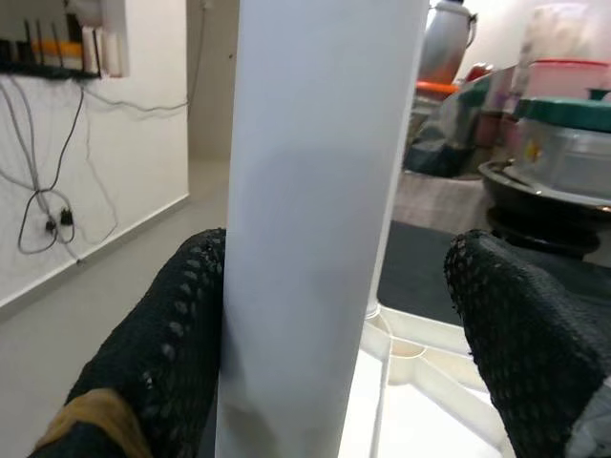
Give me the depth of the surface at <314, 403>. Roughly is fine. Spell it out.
eight centimetres

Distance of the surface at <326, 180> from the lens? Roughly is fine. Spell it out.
seven centimetres

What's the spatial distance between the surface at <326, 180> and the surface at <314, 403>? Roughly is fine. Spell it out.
five centimetres

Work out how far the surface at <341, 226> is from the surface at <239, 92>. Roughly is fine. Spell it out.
three centimetres

